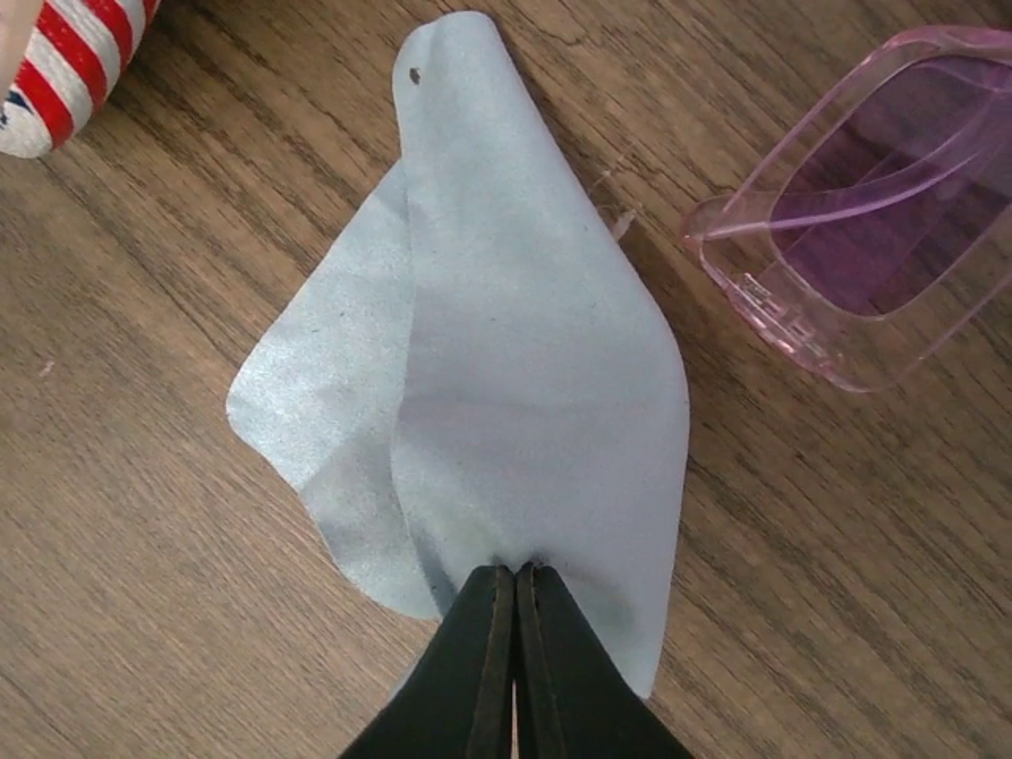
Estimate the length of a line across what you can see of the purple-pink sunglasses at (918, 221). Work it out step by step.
Real span ≈ 4.7 cm
Opposite edges: (815, 105), (989, 300)
Span in the image = √((989 - 815)² + (300 - 105)²) = 261 px
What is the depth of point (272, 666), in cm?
14.8
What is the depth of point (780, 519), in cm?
14.1
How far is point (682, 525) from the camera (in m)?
0.14
